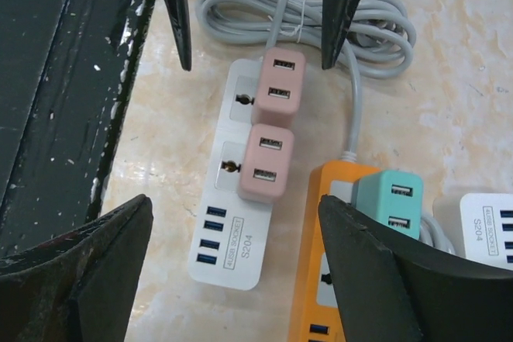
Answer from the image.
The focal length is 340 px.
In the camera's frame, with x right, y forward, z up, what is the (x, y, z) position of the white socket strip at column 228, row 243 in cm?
(-1.2, 22.0, -5.6)
